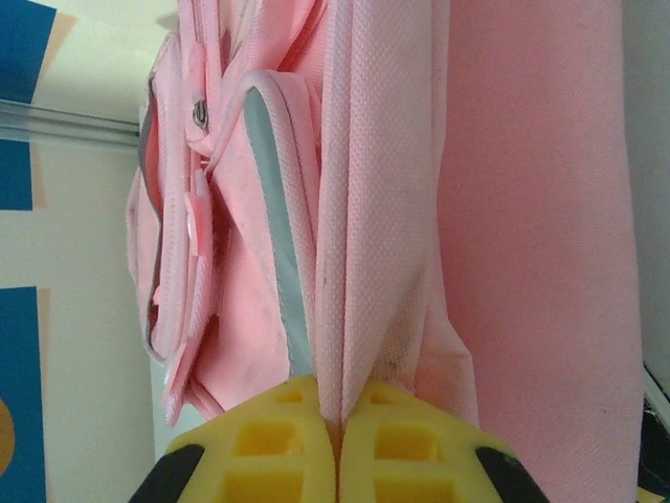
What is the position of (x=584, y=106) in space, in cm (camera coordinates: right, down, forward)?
(7.7, -4.4, 12.4)

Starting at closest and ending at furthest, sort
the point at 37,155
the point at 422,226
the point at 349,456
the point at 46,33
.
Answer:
the point at 349,456, the point at 422,226, the point at 46,33, the point at 37,155

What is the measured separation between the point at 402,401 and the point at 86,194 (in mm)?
680

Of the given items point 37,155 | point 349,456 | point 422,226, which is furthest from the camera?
point 37,155

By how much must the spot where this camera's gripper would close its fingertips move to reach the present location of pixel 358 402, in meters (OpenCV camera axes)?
(0.003, -0.005, -0.017)

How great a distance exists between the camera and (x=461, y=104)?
0.13 meters

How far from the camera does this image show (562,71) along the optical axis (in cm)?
12.6

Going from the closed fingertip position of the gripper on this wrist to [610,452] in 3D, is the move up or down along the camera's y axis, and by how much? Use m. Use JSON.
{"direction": "down", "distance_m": 0.027}

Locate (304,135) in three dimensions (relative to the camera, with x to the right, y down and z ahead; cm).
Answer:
(-0.7, -2.9, 10.3)

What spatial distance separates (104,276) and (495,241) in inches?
25.40

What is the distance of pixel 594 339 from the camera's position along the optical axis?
0.12 meters

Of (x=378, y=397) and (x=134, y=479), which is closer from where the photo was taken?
(x=378, y=397)

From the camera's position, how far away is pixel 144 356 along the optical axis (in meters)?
0.66

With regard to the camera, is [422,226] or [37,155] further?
[37,155]

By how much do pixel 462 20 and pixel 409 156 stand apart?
7.8cm

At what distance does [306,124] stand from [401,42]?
0.116 feet

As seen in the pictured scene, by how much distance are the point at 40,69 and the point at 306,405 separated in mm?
569

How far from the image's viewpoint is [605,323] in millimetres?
124

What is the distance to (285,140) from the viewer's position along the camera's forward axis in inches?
3.99

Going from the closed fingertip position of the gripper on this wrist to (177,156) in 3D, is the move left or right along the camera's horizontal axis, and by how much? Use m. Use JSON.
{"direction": "left", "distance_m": 0.092}

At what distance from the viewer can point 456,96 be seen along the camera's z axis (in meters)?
0.13

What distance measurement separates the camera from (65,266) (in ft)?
1.97

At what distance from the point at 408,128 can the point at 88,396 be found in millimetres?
689

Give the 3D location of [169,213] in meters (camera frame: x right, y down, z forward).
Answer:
(-0.096, -0.022, 0.240)

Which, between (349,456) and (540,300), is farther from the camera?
(540,300)

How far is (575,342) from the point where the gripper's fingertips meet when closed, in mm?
79

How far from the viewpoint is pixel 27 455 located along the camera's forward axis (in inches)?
21.86
